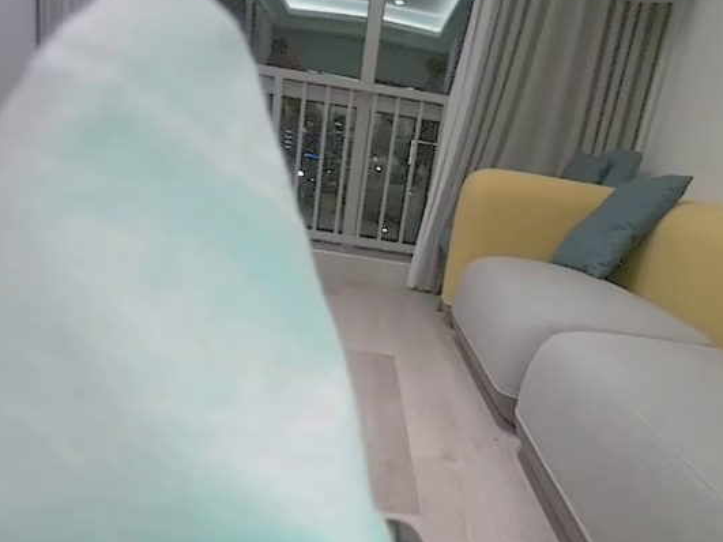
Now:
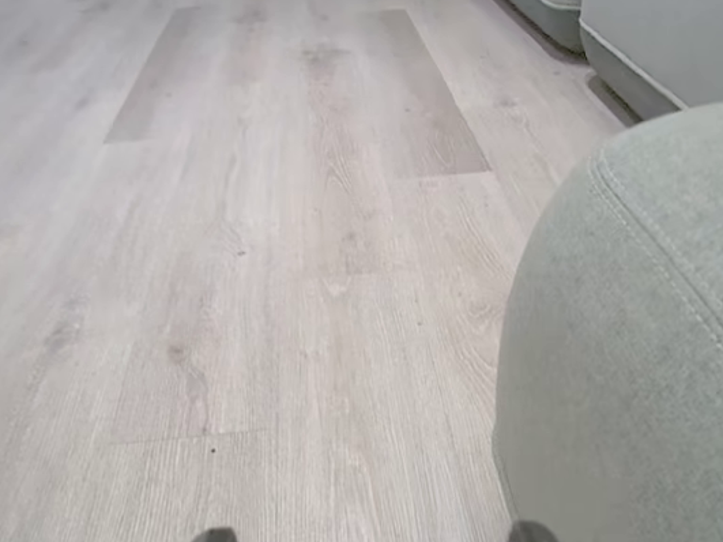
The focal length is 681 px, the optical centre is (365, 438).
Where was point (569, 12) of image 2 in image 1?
[510, 399]
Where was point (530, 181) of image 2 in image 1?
[447, 537]
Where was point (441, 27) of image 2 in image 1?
[418, 377]
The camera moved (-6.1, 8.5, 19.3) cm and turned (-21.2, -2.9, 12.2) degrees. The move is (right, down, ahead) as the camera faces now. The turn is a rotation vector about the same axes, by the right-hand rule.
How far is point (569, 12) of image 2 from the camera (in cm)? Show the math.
In image 1: (510, 399)
Lens distortion: too large to triangulate
Depth by eye ~ 153.3 cm
